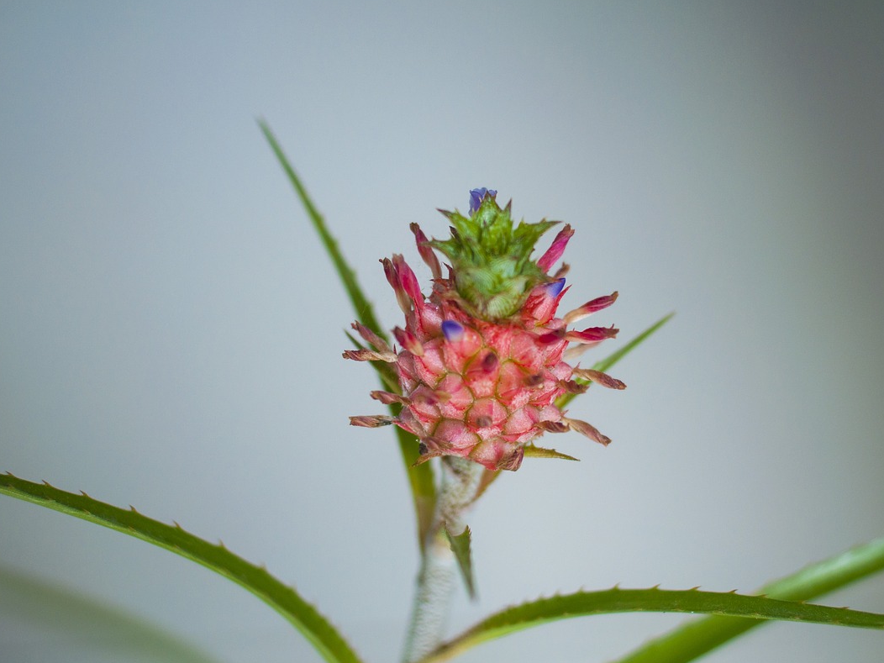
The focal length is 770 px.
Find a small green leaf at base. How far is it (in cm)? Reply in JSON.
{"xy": [463, 557], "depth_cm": 13.0}
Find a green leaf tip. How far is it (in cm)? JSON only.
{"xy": [370, 322], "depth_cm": 15.1}
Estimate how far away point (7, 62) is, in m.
0.214
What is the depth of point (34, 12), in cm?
21.3
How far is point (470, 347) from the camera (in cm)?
12.5
